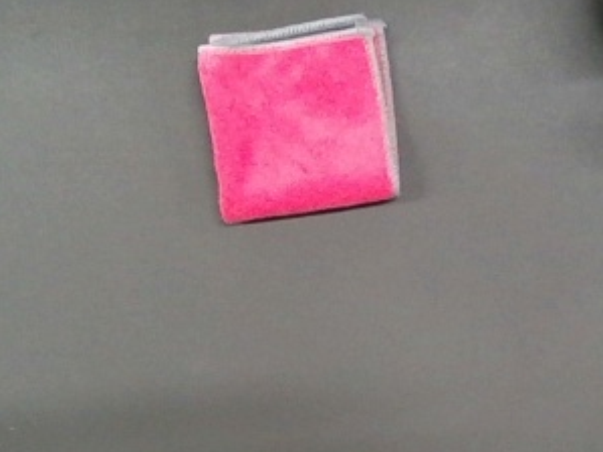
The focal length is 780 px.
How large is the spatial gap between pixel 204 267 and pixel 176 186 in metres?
0.059

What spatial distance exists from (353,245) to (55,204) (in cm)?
21.0

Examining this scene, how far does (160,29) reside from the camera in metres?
0.550

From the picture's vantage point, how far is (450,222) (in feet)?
1.759

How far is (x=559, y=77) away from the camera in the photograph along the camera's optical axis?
521 mm

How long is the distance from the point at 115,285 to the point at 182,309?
0.163 feet

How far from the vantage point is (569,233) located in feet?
1.727

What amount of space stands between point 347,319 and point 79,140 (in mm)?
221

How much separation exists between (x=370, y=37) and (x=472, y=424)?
0.908ft

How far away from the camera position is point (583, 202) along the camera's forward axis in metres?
0.524

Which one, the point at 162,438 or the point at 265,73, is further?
the point at 162,438

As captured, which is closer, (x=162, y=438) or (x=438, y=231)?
(x=438, y=231)

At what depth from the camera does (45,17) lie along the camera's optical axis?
0.559 metres

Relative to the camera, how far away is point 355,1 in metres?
0.534

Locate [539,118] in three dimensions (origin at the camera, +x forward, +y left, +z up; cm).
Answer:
(52.4, -16.1, 7.2)

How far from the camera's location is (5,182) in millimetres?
571

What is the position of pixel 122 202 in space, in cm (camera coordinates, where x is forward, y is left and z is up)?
(56.3, 12.3, 1.4)

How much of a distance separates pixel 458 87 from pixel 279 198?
142mm

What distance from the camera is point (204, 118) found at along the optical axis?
551 mm

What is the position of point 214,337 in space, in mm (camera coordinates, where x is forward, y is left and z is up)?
(562, 61, -81)
